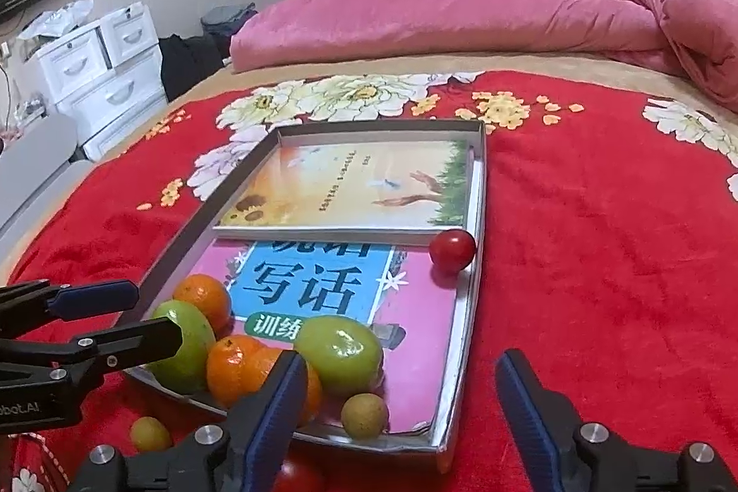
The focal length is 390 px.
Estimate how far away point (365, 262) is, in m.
0.265
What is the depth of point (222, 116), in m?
0.497
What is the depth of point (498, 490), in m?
0.147
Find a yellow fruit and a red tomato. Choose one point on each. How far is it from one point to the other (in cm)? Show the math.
Yellow fruit: pixel (364, 413), depth ≈ 16.4 cm
Red tomato: pixel (299, 487), depth ≈ 15.0 cm
Offset across the image ≈ 4.6 cm
Depth offset = 16.4 - 15.0 = 1.4 cm
Total distance = √(offset across the image² + depth offset²) = √(4.6² + 1.4²) = 4.8 cm
